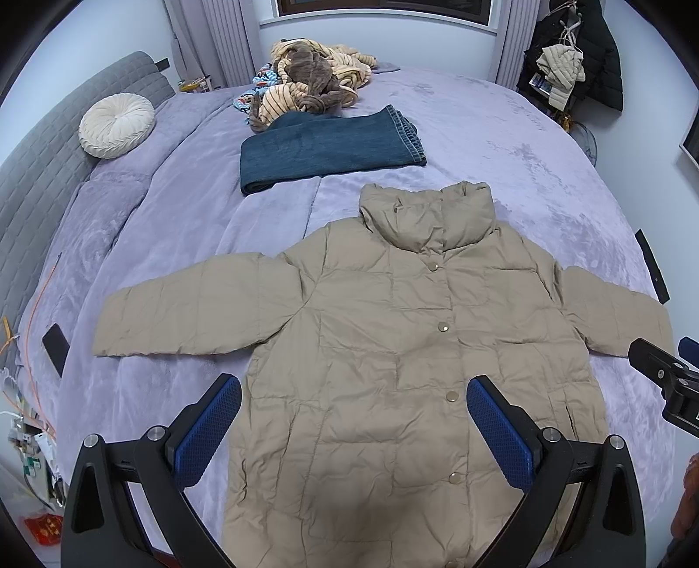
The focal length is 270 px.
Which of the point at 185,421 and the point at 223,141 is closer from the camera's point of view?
the point at 185,421

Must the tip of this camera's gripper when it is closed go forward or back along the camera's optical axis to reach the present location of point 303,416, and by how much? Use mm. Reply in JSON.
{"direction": "forward", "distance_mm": 187}

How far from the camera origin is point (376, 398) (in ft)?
1.027

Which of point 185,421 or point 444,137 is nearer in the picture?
point 185,421

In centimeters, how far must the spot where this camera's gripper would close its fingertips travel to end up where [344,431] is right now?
21.0

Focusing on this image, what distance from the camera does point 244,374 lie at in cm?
36.4

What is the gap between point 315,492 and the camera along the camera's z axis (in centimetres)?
26.5

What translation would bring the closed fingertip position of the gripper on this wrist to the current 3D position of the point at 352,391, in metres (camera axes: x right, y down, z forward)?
(0.001, 0.082, 0.196)

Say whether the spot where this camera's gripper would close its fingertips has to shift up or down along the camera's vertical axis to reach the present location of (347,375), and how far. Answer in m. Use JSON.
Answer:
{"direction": "down", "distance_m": 0.063}

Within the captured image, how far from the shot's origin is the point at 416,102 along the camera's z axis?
756mm

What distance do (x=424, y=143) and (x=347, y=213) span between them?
0.340 metres

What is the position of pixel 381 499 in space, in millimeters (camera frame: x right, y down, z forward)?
(35, 235, 254)

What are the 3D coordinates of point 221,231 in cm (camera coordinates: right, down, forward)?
(-25.9, -13.5, 48.5)

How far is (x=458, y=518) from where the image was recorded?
22.4 cm

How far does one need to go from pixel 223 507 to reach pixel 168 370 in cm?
23.5

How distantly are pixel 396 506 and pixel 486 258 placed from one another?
389mm

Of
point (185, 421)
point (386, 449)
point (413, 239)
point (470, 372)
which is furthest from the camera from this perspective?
point (413, 239)

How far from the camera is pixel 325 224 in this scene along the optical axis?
49.7 cm

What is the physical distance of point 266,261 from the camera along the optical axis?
0.428 m

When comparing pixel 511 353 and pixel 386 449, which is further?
pixel 511 353

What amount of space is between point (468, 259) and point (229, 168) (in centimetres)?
59.2

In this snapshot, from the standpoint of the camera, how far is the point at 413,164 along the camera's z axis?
57.0 centimetres

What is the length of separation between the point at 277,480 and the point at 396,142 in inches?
27.85

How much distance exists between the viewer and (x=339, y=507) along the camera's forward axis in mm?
252

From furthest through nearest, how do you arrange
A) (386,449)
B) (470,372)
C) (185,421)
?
(470,372) → (386,449) → (185,421)

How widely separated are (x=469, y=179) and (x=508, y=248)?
242mm

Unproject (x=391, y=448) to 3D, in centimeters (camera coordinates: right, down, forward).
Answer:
(4.7, 17.7, 28.4)
